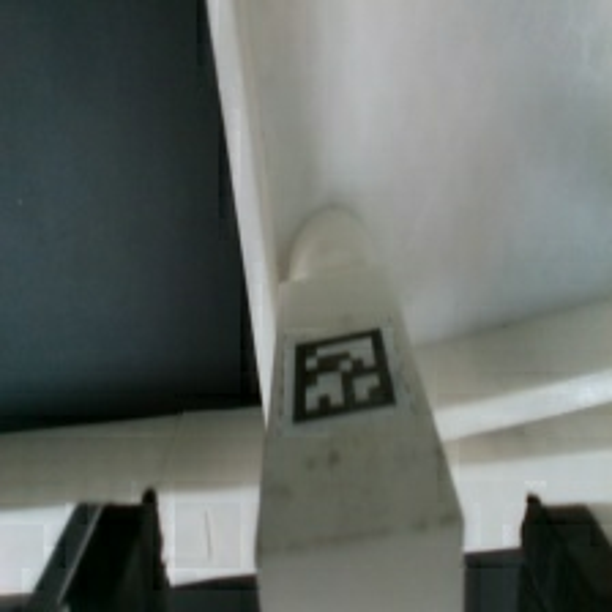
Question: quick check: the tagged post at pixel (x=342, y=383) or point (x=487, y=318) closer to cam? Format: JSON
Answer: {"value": "tagged post at pixel (x=342, y=383)"}

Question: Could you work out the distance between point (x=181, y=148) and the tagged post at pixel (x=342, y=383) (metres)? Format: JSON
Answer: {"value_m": 0.090}

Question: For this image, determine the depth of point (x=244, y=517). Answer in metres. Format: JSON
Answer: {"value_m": 0.148}

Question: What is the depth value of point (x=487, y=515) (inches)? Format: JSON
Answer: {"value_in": 5.8}

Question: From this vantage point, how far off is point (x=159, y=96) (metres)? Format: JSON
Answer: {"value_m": 0.146}

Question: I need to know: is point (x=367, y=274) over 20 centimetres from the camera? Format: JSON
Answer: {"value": false}

